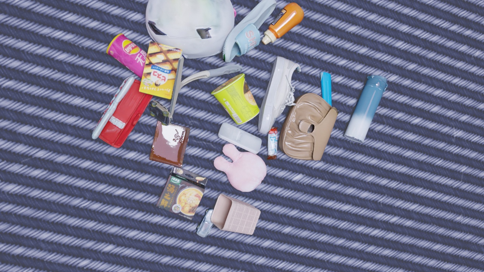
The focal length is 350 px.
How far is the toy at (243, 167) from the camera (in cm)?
104.8
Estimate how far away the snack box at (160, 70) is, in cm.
94.2
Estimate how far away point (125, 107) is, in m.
0.919
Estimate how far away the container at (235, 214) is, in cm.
102.4
